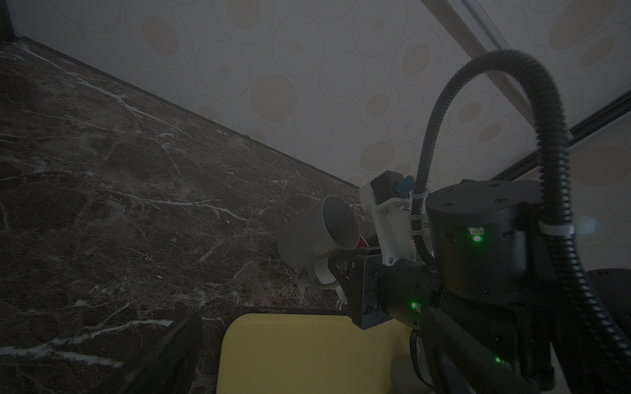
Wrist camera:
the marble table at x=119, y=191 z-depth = 0.308 m
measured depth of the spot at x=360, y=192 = 0.265 m
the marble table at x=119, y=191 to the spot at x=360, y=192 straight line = 0.331 m
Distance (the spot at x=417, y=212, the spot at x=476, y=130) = 0.562 m
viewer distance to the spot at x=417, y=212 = 0.221 m
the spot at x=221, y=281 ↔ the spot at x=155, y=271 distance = 0.082 m
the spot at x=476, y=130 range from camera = 0.615 m
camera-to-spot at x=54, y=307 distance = 0.217 m
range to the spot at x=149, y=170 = 0.350 m
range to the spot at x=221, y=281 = 0.316 m
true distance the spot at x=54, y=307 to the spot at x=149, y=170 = 0.195 m
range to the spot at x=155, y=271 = 0.280 m
